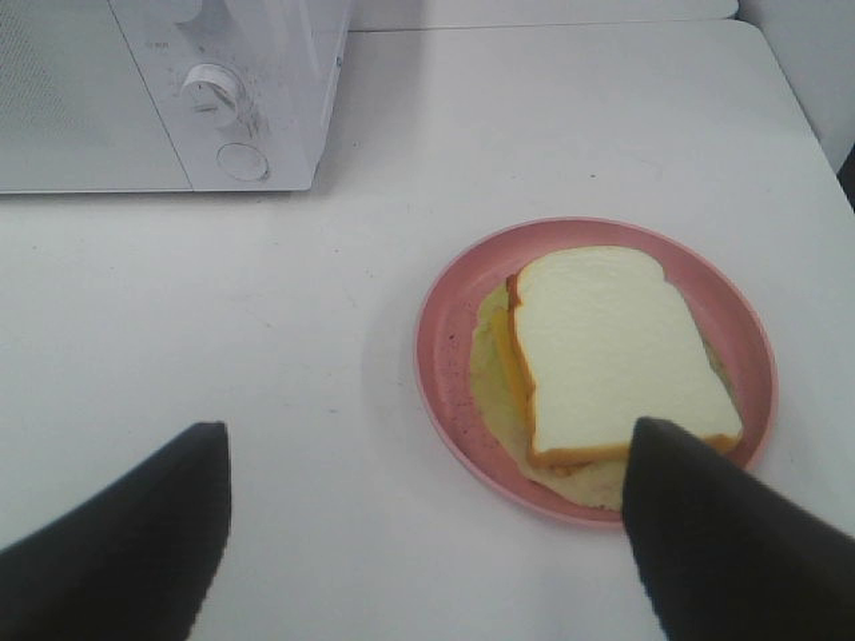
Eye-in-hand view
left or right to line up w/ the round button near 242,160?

left

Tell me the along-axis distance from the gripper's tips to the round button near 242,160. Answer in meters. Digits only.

0.393

